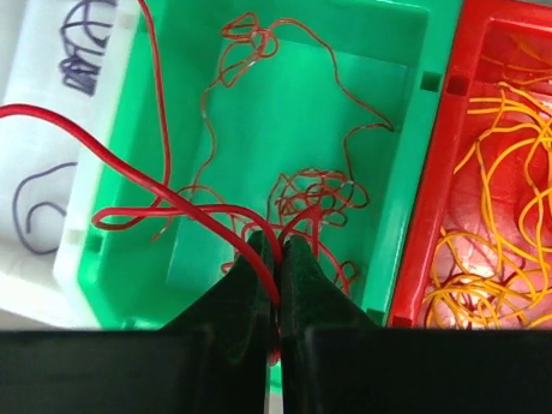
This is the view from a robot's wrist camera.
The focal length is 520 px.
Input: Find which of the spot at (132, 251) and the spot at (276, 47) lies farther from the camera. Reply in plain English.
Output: Farther: the spot at (276, 47)
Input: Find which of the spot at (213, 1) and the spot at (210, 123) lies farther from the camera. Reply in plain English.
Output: Farther: the spot at (210, 123)
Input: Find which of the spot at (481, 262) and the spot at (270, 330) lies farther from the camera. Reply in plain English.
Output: Farther: the spot at (481, 262)
